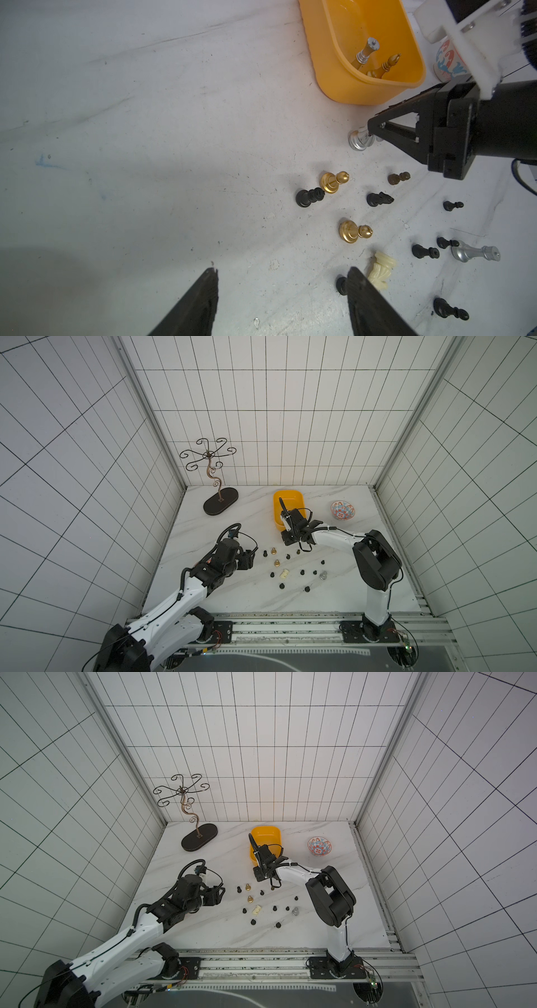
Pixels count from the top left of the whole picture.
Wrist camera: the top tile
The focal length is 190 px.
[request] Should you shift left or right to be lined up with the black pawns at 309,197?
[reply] Right!
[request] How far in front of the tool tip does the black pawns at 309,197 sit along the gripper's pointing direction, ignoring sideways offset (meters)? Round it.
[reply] About 0.10 meters, forward only.
